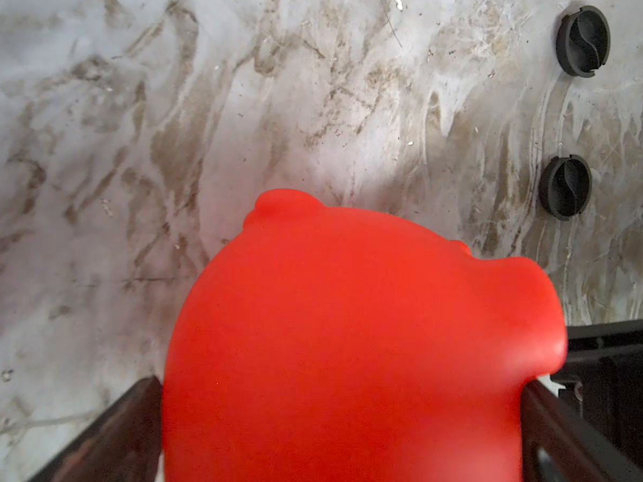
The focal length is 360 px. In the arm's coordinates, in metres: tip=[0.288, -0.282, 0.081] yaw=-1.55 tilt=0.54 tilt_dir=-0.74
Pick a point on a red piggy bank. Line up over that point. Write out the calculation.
Red piggy bank: at (359, 346)
Where the gripper would land: (341, 394)
Offset right in the image ≈ -0.002 m
Offset up in the image ≈ 0.020 m
Image right, in the arm's axes = (cos(yaw), sin(yaw)) = (cos(-1.55), sin(-1.55)) = (0.021, -1.000)
Image up, in the arm's axes = (-sin(yaw), cos(yaw)) = (1.000, 0.021)
Move = offset right × image right + offset up × image up = -0.002 × (0.021, -1.000) + 0.020 × (1.000, 0.021) = (0.020, 0.002) m
New position = tip + move = (0.288, -0.282) + (0.020, 0.002) = (0.308, -0.280) m
Length of the move = √(0.020² + 0.002²) = 0.02010 m
Lined up to begin with (within 0.02 m)? 0.02010 ≥ 0.02, so no
